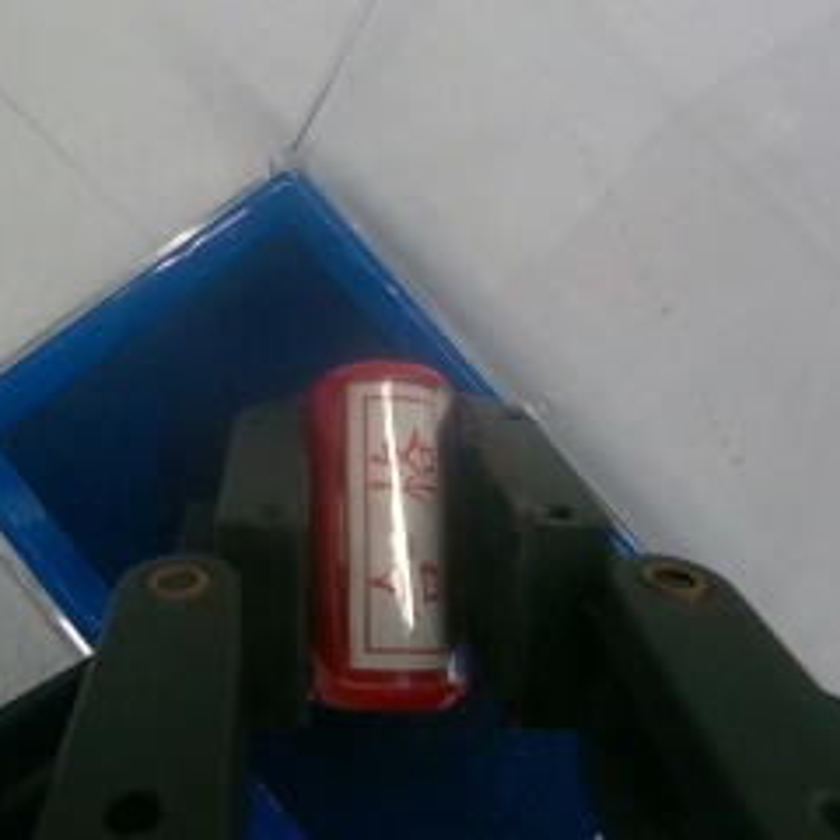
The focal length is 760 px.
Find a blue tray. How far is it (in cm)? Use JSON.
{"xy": [82, 446], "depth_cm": 13.2}
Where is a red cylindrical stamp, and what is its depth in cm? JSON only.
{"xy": [386, 663], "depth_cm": 8.3}
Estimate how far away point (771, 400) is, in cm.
16.5
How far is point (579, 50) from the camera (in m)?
0.179
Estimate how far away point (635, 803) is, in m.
0.066
